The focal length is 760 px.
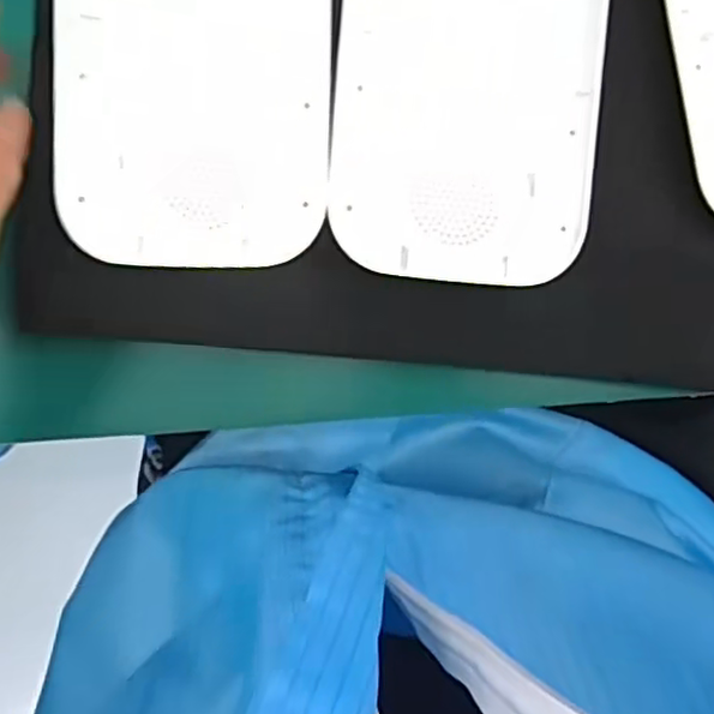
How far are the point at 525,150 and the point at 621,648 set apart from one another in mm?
176

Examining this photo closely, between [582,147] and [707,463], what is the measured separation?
26.4cm

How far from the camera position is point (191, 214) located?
0.931 ft

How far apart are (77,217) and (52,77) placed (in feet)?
0.167

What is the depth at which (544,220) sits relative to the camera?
0.279m

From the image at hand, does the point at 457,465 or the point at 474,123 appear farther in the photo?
the point at 457,465

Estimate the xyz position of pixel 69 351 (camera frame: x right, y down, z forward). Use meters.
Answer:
(-0.145, -0.004, 0.404)

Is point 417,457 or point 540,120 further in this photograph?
point 417,457

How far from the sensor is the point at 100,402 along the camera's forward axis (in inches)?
16.18

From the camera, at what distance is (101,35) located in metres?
0.283

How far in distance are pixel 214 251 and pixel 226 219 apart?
1.3cm

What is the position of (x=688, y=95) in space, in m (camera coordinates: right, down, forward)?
(0.125, -0.099, 0.272)

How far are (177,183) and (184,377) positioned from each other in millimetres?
170

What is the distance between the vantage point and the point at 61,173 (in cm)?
28.2

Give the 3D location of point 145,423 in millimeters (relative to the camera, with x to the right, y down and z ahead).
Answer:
(-112, 35, 423)

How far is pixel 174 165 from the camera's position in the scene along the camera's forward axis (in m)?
0.284

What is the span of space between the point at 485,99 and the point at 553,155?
0.110 feet

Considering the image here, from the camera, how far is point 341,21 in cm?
27.5

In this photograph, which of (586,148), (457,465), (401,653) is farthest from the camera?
(457,465)

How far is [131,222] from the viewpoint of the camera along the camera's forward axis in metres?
0.283

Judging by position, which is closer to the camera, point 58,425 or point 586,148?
point 586,148

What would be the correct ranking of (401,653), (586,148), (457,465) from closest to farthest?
(401,653) < (586,148) < (457,465)

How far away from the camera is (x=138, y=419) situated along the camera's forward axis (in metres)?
0.422
